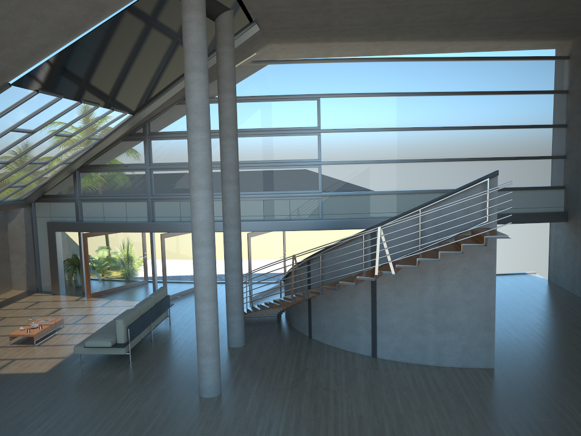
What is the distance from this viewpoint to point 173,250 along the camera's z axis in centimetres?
1472

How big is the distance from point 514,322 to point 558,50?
28.1 ft

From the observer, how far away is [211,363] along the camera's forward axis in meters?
8.35

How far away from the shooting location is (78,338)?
11549 mm

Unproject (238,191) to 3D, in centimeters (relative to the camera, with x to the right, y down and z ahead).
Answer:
(-109, -55, 1045)

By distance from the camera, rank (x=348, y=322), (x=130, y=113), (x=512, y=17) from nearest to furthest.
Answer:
1. (x=348, y=322)
2. (x=512, y=17)
3. (x=130, y=113)

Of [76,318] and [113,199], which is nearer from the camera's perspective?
[76,318]

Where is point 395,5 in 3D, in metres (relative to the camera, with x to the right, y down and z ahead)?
(2.22, -4.49, 10.66)

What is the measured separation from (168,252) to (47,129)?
502 cm

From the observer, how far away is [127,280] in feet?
53.2

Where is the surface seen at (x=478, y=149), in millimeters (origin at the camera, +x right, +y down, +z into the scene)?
(5407, -1982, 14466)

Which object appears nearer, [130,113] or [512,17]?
[512,17]

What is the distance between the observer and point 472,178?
14.6m

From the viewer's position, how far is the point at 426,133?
14.3 meters

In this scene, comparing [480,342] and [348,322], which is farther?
[348,322]

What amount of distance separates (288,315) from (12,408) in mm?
6169

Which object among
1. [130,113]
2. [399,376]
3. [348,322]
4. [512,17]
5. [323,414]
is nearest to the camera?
[323,414]

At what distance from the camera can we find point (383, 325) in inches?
385

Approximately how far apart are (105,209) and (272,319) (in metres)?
6.37

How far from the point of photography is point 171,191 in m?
14.7

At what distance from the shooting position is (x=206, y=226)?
8.11 metres

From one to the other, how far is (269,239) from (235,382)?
21.6 feet

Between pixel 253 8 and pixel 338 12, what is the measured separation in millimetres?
1861
